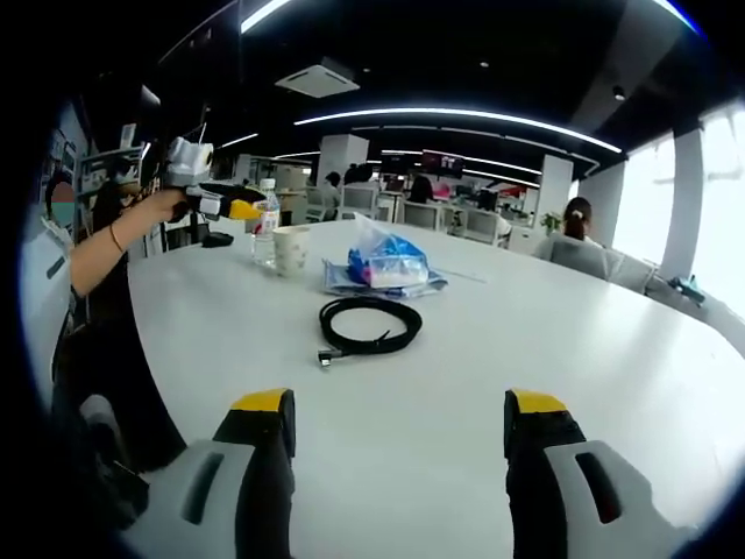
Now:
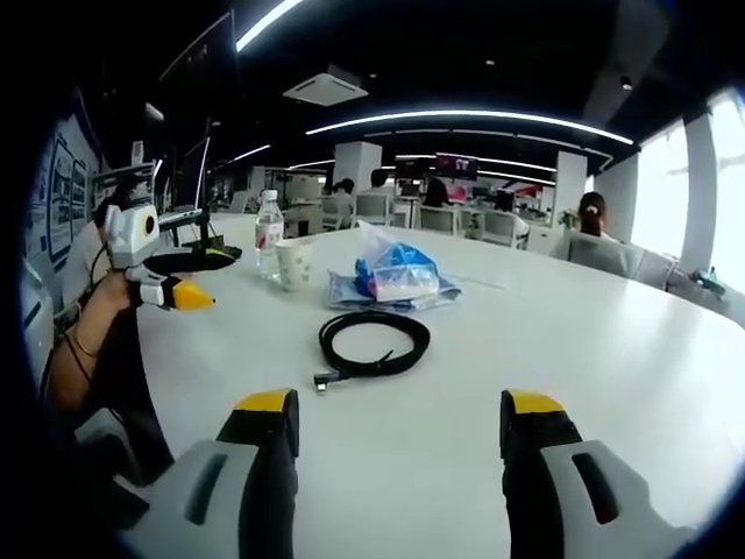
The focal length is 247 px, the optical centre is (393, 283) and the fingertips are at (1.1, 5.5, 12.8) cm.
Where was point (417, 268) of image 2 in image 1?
[408, 259]
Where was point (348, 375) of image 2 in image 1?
[348, 352]
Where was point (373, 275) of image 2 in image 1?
[368, 263]
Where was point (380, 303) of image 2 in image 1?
[373, 289]
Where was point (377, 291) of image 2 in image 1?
[371, 278]
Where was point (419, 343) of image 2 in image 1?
[411, 326]
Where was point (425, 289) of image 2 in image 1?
[415, 278]
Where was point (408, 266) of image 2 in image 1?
[400, 256]
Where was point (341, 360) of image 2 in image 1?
[341, 338]
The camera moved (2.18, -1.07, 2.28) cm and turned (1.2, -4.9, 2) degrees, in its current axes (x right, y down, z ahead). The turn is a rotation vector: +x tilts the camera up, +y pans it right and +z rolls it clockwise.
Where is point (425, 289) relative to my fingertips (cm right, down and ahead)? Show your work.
Match in image 1: (415, 278)
Lens distortion: too large to triangulate
Estimated depth ~ 37.0 cm
Right of the camera = (x - centre x) * depth / focal length = (425 - 393) * 37.0 / 247 = 4.8 cm
Down from the camera = (y - centre y) * depth / focal length = (289 - 283) * 37.0 / 247 = 0.9 cm
From the fingertips = (right, down, depth) - fingertips = (4.8, 0.9, 37.0) - (1.1, 5.5, 12.8) = (3.7, -4.6, 24.2) cm
Would closing now pinch that exact spot? no
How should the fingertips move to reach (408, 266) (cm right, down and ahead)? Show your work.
Match in image 1: (400, 256)
Lens distortion: too large to triangulate
Estimated depth ~ 36.3 cm
Right of the camera = (x - centre x) * depth / focal length = (408 - 393) * 36.3 / 247 = 2.2 cm
Down from the camera = (y - centre y) * depth / focal length = (266 - 283) * 36.3 / 247 = -2.5 cm
From the fingertips = (right, down, depth) - fingertips = (2.2, -2.5, 36.3) - (1.1, 5.5, 12.8) = (1.1, -8.0, 23.5) cm
Would closing now pinch that exact spot? no
